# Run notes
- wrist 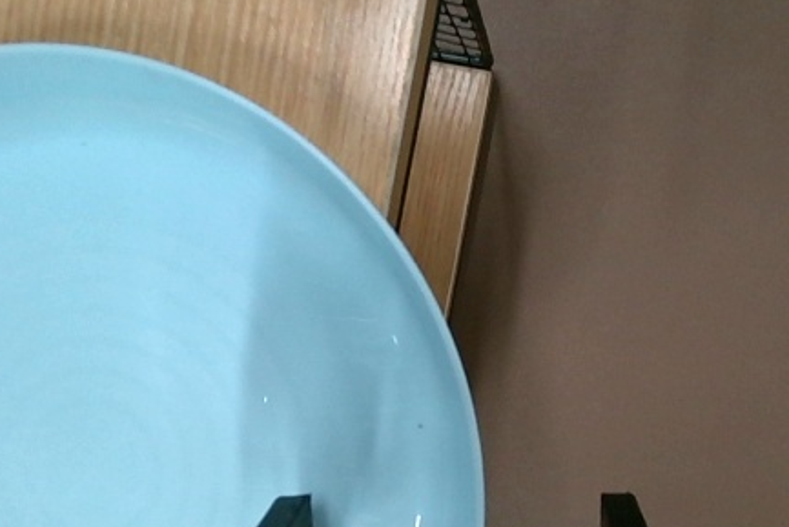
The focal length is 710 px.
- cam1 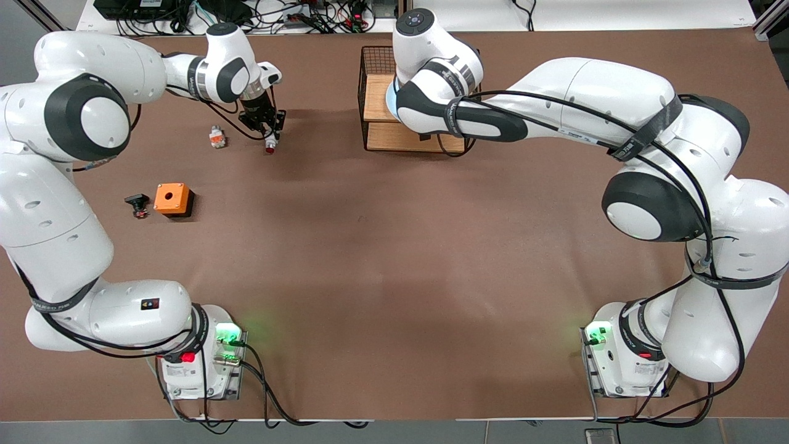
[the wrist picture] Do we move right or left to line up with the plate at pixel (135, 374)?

left

